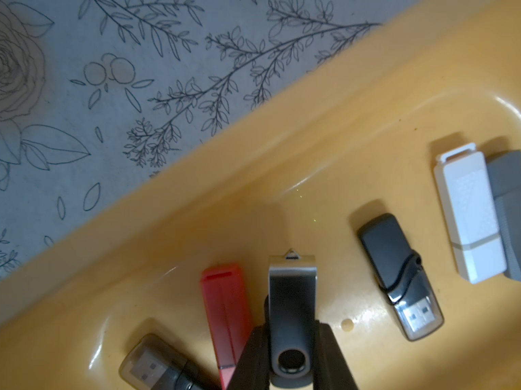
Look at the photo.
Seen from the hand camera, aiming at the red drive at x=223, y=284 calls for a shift up.
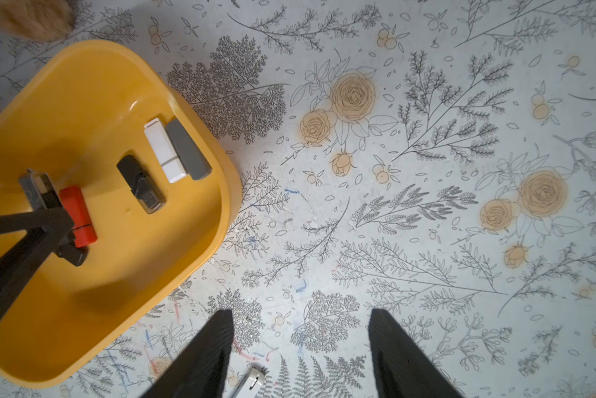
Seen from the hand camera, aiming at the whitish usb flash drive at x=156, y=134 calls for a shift up.
